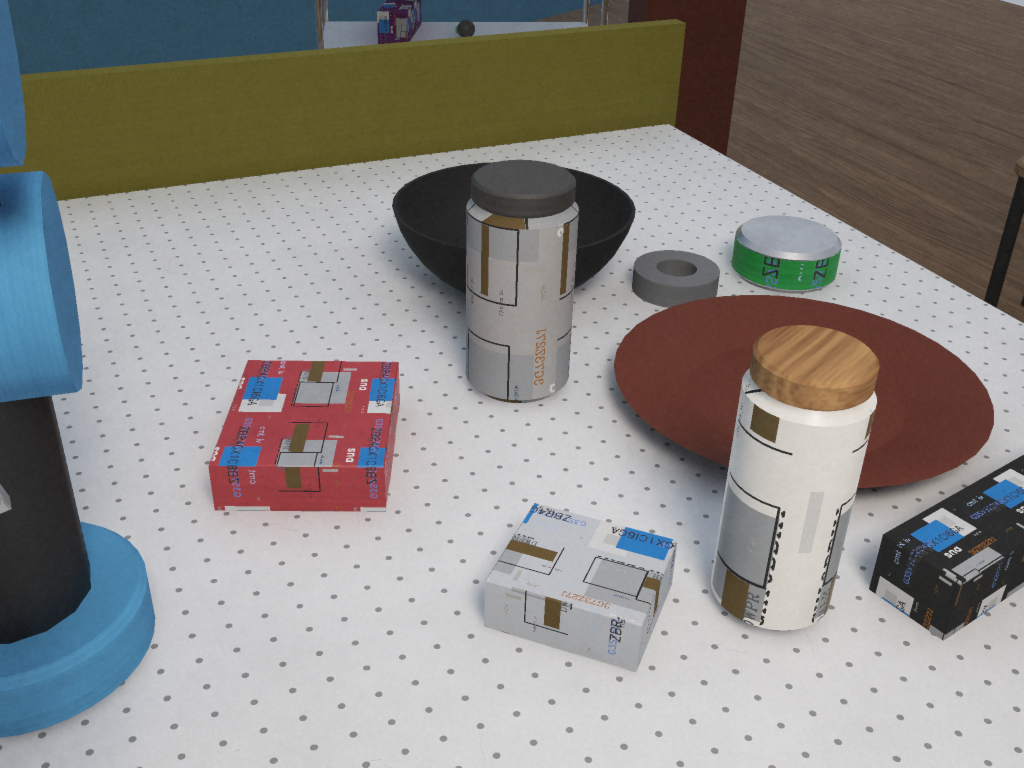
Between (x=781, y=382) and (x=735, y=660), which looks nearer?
(x=781, y=382)

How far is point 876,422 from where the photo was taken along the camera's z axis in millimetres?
705

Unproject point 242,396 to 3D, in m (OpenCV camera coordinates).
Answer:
(-0.163, 0.008, 0.659)

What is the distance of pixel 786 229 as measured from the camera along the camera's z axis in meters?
0.895

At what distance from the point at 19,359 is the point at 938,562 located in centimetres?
42.3

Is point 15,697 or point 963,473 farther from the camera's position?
point 963,473

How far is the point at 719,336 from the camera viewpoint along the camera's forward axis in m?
0.789

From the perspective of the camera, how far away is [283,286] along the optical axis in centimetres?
86.0

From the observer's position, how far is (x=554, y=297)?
0.682 m

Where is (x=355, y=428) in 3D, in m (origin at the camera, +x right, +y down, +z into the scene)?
(-0.091, 0.026, 0.633)

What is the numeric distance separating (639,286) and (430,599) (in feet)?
1.242

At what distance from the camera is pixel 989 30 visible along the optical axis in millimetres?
5151

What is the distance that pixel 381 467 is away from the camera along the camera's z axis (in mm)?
602

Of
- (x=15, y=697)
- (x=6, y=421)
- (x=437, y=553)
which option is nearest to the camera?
(x=6, y=421)

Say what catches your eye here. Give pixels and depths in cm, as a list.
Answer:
- box (581, 586): 52.3 cm

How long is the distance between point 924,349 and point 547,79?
550 millimetres

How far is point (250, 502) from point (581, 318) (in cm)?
31.5

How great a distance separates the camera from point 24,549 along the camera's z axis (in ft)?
1.505
